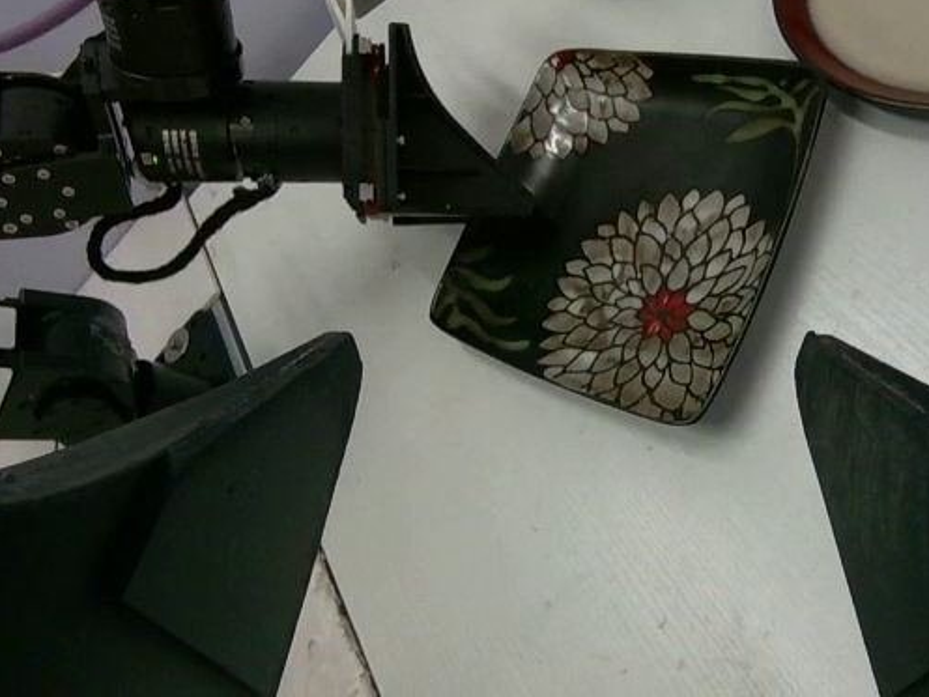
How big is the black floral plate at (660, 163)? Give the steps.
Actual span ~ 19.1 cm
Edge pixels: (558, 384), (701, 57)
Apparent span = sqrt((701 - 558)**2 + (384 - 57)**2) = 357 px
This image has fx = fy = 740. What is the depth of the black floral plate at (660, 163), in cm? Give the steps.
Depth = focal length * actual span / apparent span = 740 * 19.1 / 357 = 39.6 cm
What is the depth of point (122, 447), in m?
0.087
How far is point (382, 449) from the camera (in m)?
0.441
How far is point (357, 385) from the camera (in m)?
0.153
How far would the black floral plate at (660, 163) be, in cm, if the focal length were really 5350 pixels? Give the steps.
Depth = focal length * actual span / apparent span = 5350 * 19.1 / 357 = 286.2 cm
